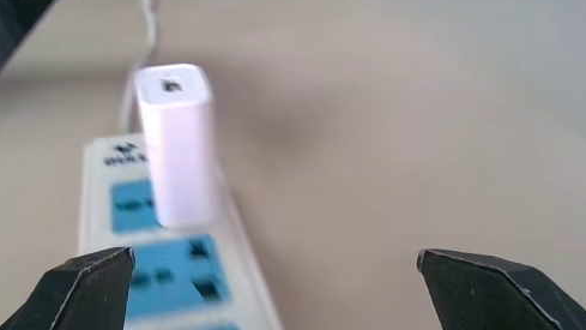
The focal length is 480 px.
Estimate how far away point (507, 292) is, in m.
0.074
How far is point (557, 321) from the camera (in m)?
0.066
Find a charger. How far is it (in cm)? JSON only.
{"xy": [175, 142], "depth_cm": 16.6}
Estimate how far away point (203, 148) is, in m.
0.170
